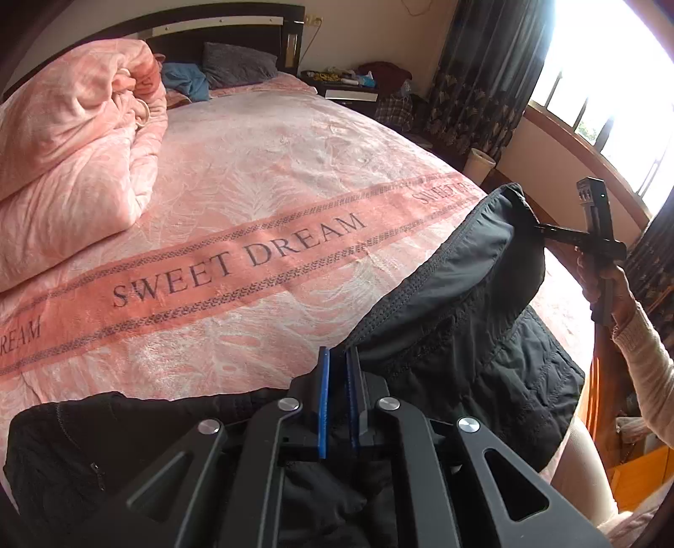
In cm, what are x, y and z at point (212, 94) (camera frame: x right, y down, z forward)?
(-56.2, -87.3, 82.9)

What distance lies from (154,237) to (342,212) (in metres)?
0.323

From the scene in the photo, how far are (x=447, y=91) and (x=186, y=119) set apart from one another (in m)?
2.264

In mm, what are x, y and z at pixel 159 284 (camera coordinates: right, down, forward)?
(-238, -3, 287)

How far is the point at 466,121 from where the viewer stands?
5.775ft

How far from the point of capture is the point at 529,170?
1532 mm

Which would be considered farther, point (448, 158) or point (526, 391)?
point (448, 158)

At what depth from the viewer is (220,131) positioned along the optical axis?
0.588 m

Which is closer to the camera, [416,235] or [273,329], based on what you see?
[273,329]

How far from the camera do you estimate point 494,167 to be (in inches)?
69.78

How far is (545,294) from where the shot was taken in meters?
0.433

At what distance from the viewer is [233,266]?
0.328m

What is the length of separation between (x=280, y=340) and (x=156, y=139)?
60.1 centimetres

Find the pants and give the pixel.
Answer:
(455, 304)

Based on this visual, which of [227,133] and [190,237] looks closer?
[190,237]

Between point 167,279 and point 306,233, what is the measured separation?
21.8cm

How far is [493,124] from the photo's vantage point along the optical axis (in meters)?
1.559

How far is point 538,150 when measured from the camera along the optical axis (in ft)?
4.545
